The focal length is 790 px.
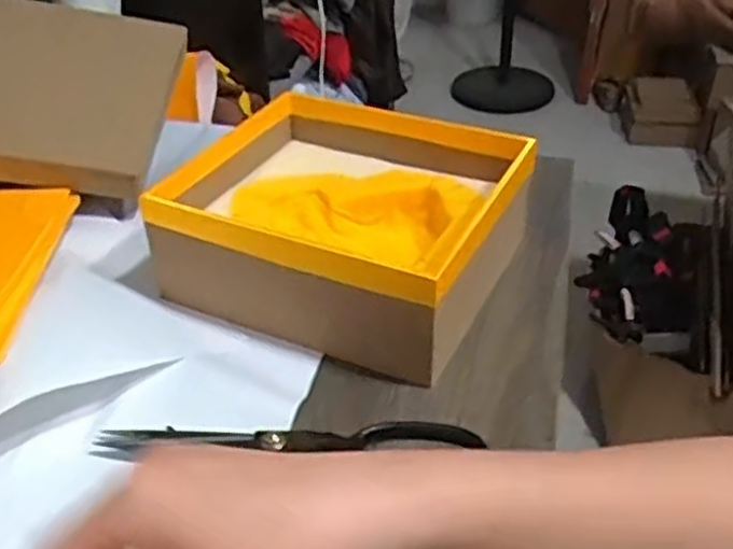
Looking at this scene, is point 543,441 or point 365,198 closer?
point 543,441

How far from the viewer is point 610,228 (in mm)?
1510

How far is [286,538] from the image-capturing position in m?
0.272

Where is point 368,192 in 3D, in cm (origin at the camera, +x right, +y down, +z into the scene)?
(0.1, -7.4, 70.8)

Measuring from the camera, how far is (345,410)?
55.0cm

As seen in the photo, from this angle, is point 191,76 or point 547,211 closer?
point 547,211

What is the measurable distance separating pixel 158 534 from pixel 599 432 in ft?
4.363

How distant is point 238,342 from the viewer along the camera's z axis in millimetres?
599

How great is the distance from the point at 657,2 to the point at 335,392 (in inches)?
33.23

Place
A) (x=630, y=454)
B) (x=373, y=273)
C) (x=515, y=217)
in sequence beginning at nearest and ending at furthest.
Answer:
(x=630, y=454), (x=373, y=273), (x=515, y=217)

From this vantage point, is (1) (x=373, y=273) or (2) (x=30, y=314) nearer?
(1) (x=373, y=273)

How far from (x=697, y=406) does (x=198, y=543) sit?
124.2 centimetres

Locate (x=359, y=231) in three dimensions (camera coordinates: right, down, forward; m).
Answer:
(-0.006, -0.038, 0.699)

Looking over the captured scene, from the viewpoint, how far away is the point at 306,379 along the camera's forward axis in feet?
1.858

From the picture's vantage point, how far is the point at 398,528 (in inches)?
11.04

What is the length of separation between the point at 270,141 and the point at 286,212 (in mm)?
112

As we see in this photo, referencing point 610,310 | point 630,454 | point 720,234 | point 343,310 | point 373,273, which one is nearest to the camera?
point 630,454

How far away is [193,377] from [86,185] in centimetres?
24.5

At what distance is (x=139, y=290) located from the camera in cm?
65.0

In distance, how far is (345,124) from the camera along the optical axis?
756 millimetres

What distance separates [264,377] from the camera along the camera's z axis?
0.568 meters

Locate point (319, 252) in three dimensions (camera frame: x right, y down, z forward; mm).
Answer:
(-32, -15, 541)

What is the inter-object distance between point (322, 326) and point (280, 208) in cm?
13.0
